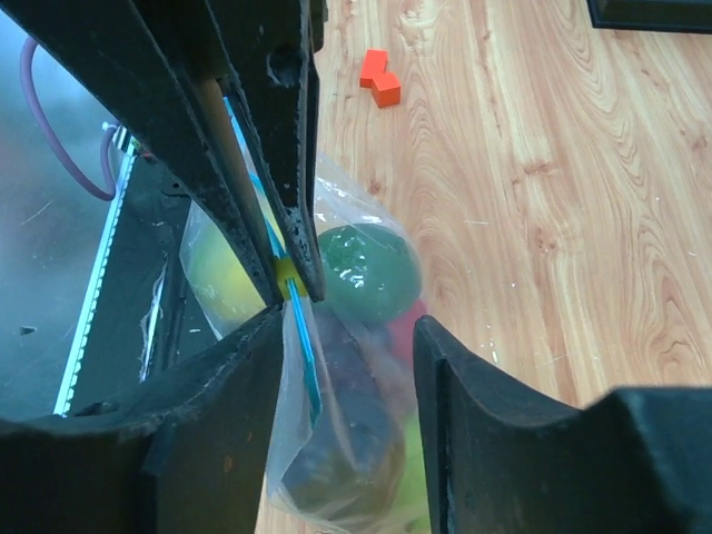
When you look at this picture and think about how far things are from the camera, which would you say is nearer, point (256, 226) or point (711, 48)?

point (256, 226)

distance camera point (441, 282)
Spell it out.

forty-three centimetres

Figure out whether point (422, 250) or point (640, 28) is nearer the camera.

point (422, 250)

